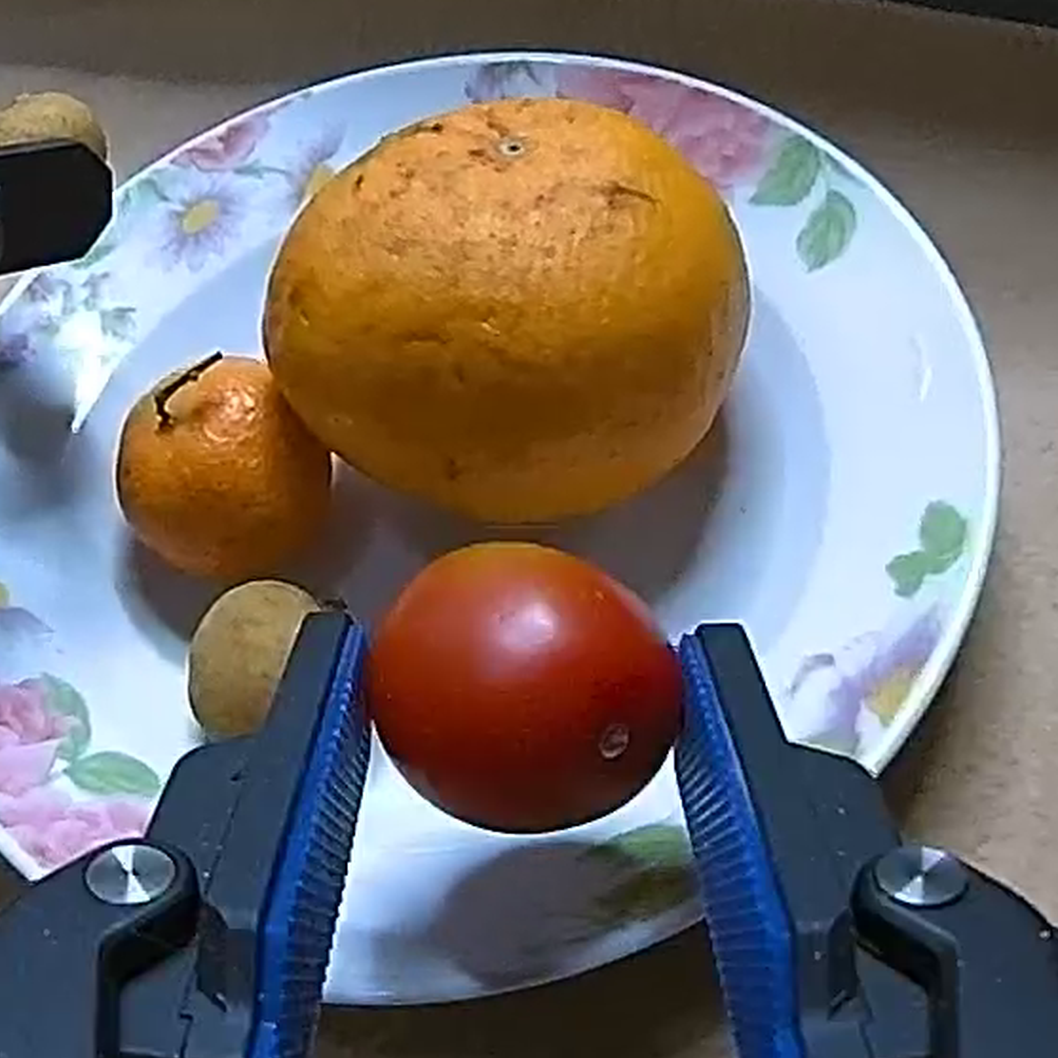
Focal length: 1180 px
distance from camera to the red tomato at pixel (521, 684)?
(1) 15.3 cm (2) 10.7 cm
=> 2
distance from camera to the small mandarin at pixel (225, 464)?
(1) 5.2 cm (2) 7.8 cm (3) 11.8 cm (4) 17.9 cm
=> 4
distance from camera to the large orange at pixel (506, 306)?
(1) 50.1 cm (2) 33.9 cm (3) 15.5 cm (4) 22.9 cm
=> 3
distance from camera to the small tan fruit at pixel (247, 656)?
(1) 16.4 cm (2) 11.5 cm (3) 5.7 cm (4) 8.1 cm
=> 1
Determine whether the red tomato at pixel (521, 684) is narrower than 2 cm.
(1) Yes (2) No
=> 2
